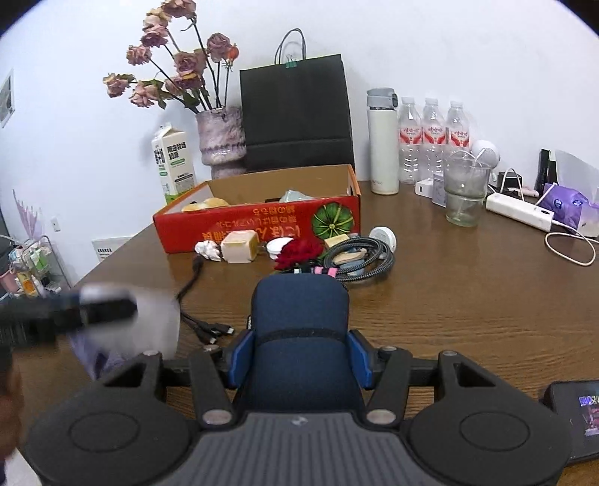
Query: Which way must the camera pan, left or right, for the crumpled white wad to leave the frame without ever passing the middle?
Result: right
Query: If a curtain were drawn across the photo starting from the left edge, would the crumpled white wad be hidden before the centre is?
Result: yes
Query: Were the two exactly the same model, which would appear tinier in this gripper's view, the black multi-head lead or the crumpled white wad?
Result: the crumpled white wad
